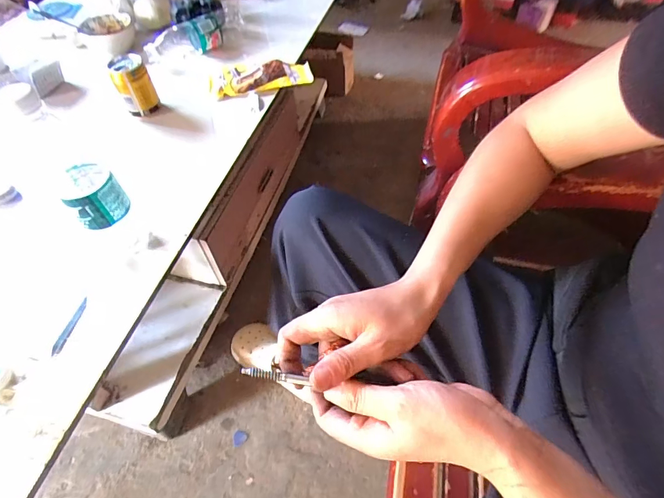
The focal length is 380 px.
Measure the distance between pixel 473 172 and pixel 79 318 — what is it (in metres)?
0.48

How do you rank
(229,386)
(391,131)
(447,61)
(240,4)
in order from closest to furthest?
(229,386)
(240,4)
(447,61)
(391,131)

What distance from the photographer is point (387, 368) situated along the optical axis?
0.29 meters

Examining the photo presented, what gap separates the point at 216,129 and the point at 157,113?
0.12 meters

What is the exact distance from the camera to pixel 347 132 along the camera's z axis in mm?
1385

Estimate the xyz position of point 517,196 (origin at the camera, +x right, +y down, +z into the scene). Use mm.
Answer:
(176, -50, 365)

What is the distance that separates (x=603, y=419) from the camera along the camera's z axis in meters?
0.33

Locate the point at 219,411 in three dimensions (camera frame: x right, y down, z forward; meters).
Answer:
(-0.240, 0.345, 0.814)

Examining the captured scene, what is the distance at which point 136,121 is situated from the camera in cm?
70.4

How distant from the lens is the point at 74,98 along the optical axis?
0.77 m

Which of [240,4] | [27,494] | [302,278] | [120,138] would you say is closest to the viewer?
[27,494]

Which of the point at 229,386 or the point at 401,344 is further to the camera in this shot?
the point at 229,386

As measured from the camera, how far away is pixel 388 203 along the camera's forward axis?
3.918 ft

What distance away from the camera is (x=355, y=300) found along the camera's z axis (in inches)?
11.87

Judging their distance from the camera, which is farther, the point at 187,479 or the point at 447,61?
the point at 447,61

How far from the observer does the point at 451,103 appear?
0.62 metres

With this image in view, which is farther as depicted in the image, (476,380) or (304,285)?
(304,285)

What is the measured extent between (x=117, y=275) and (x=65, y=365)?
12.1 cm

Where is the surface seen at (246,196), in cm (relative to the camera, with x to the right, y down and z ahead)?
(-20.6, -12.6, 91.2)

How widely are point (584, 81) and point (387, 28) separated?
5.713 ft

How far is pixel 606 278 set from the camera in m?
0.43

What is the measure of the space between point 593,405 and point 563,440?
0.170 feet

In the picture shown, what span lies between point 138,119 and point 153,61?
188 millimetres
